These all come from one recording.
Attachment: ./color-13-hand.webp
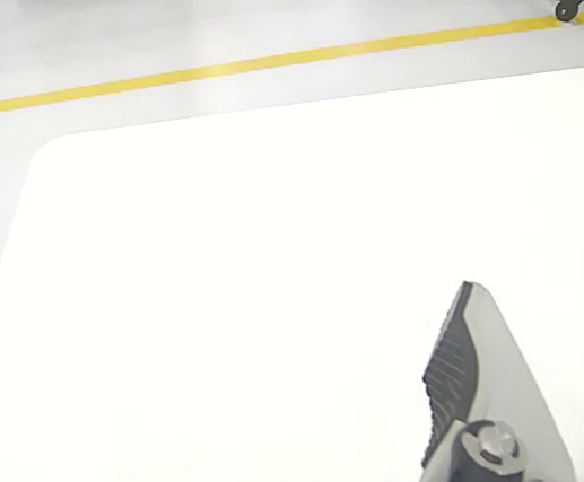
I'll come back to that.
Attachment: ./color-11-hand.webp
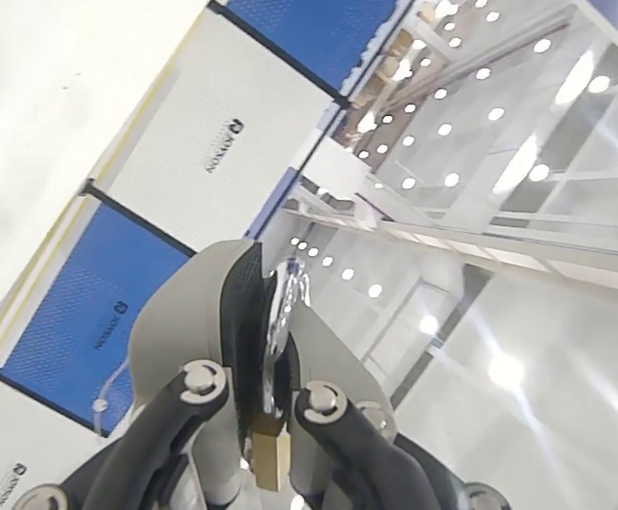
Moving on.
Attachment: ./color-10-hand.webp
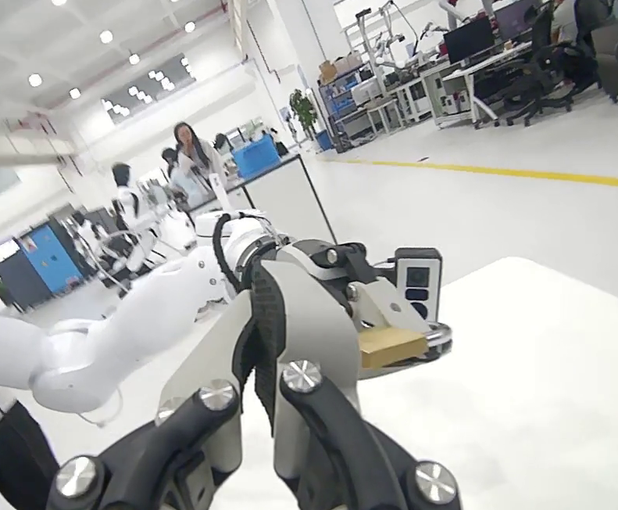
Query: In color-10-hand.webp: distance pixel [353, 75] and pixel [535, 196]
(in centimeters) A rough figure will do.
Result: around 440cm
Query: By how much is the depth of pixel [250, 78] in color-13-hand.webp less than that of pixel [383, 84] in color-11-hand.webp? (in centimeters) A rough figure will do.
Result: 788cm
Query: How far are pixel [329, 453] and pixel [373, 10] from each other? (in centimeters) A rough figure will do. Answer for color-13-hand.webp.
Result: around 230cm
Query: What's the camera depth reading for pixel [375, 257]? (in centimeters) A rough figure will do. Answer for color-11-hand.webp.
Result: around 948cm
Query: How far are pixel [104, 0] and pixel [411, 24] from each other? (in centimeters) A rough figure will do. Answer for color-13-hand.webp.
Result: around 149cm
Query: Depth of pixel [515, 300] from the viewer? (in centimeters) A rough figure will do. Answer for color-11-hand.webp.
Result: around 817cm
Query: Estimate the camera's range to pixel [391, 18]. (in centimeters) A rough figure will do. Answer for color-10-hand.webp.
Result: around 650cm
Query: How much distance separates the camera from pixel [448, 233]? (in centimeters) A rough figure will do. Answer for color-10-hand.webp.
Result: around 269cm
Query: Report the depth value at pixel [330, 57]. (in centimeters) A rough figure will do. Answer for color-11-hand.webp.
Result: around 308cm
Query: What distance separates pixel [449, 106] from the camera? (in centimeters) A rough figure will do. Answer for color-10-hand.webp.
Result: around 562cm
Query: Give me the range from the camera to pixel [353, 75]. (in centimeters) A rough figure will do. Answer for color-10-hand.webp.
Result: around 625cm
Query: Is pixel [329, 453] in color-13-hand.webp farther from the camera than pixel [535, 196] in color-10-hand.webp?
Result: no
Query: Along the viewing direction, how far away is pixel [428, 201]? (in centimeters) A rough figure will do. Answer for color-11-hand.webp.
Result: around 924cm
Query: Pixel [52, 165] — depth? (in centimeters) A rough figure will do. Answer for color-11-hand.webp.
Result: around 46cm
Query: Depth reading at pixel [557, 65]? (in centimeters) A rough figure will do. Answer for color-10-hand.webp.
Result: around 430cm
